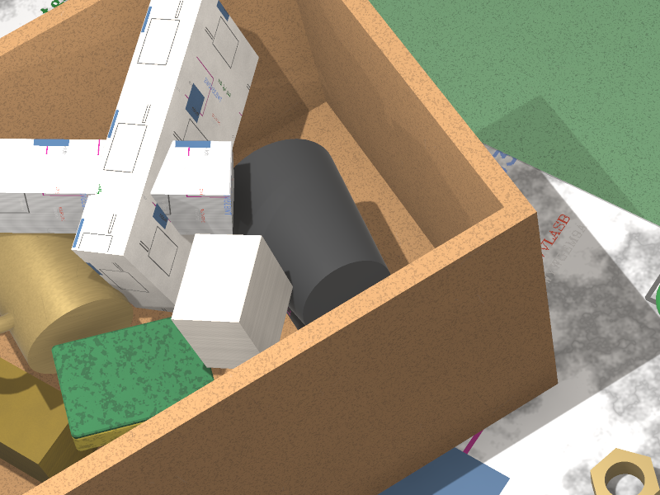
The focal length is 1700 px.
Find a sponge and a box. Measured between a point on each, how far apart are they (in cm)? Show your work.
Sponge: pixel (124, 379), depth ~ 102.0 cm
Box: pixel (155, 110), depth ~ 101.4 cm
Offset in the image plane ~ 16.1 cm
Depth offset = 102.0 - 101.4 = 0.6 cm
Distance = sqrt(offset in the image plane**2 + depth offset**2) = sqrt(16.1**2 + 0.6**2) = 16.1 cm
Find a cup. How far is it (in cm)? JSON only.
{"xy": [307, 224], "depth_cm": 102.8}
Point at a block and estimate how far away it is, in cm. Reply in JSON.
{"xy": [231, 299], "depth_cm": 95.8}
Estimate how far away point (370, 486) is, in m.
1.088
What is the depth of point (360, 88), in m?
1.123
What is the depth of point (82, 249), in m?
0.990
